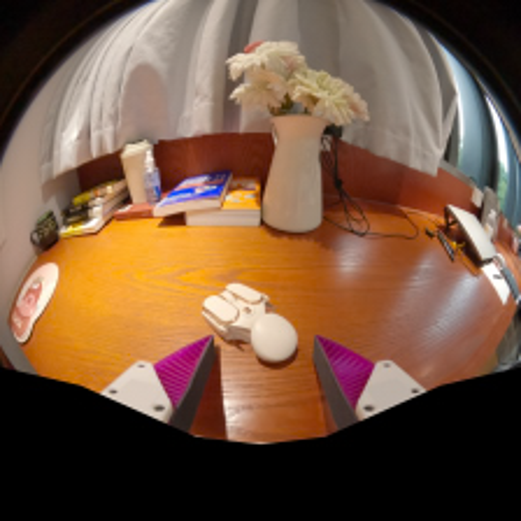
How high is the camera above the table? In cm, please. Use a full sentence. The lens's height over the table is 19.3 centimetres.
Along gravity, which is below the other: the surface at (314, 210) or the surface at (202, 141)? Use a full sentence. The one that's lower is the surface at (314, 210).
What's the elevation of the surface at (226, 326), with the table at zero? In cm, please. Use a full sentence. Measured up from the table, the surface at (226, 326) is at 2.7 centimetres.
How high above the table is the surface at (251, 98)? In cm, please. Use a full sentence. Measured up from the table, the surface at (251, 98) is at 24.3 centimetres.
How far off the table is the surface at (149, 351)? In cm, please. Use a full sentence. The surface at (149, 351) is 0.0 centimetres above the table.
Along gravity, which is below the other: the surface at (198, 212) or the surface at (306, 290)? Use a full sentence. The one that's lower is the surface at (306, 290).
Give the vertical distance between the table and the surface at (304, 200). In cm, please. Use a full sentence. Relative to the table, the height of the surface at (304, 200) is 6.4 centimetres.
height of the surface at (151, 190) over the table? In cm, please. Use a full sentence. Measured up from the table, the surface at (151, 190) is at 6.5 centimetres.
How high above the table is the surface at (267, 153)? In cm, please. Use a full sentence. Relative to the table, the height of the surface at (267, 153) is 11.4 centimetres.
